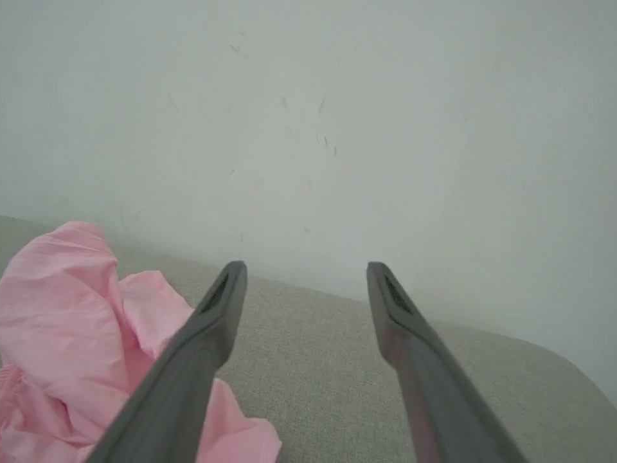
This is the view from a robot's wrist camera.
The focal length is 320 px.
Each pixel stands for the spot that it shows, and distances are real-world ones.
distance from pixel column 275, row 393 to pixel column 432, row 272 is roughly 39 cm
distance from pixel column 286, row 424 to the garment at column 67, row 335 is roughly 19 cm
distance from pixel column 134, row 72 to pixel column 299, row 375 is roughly 58 cm
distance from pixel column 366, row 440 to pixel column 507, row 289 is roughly 42 cm
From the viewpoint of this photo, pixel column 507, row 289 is 53 cm away.
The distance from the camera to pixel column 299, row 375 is 29 cm.
